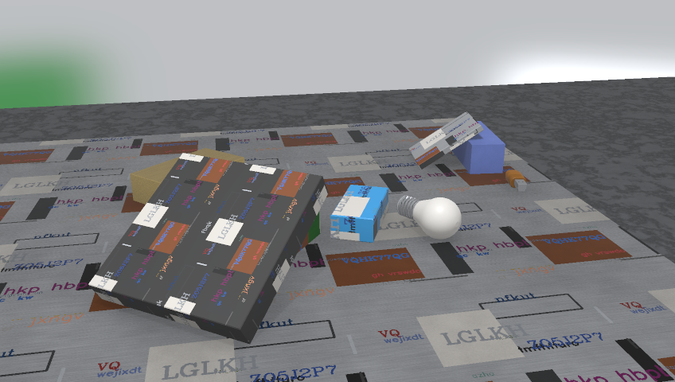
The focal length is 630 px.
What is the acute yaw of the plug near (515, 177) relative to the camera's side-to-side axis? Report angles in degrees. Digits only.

90

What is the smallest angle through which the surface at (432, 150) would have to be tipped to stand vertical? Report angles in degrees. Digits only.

57

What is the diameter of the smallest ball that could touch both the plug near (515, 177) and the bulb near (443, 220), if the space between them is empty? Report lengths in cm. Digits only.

10.8

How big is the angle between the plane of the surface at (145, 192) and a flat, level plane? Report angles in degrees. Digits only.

90

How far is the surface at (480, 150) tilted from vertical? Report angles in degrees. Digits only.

0

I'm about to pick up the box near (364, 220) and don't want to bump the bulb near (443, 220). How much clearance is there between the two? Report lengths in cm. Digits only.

1.2

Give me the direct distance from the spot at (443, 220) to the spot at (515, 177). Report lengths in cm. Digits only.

14.7

